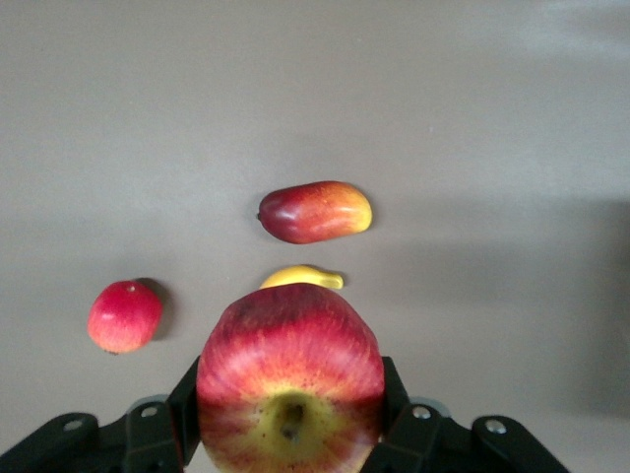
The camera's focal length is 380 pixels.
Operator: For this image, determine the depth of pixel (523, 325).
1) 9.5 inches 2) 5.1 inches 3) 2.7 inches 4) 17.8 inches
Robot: 4)
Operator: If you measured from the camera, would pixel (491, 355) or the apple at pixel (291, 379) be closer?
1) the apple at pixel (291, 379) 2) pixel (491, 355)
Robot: 1)
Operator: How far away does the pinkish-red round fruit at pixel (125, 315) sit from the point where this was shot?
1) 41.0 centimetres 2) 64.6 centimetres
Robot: 1)
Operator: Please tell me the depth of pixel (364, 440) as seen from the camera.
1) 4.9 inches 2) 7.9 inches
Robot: 1)
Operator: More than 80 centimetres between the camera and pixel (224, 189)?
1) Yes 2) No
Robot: 2)
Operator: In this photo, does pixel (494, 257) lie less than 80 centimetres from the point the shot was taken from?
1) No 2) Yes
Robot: 2)
